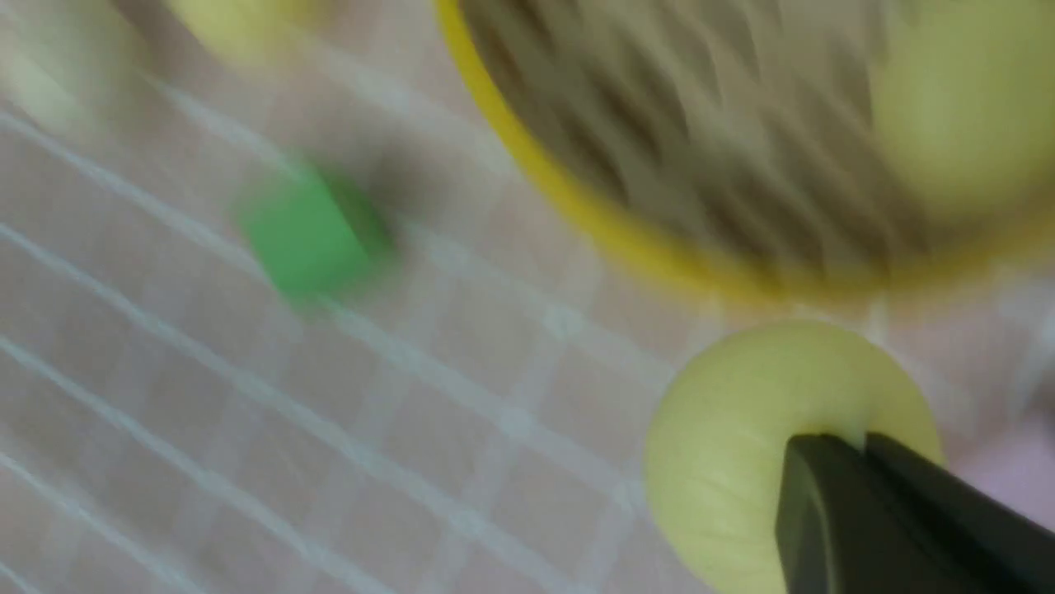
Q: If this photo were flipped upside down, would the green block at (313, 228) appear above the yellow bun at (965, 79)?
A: yes
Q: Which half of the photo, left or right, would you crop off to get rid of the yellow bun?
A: right
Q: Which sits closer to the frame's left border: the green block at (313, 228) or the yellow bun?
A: the green block
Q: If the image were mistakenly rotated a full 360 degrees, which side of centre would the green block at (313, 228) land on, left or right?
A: left
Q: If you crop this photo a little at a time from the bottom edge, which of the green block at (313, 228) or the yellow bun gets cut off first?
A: the green block
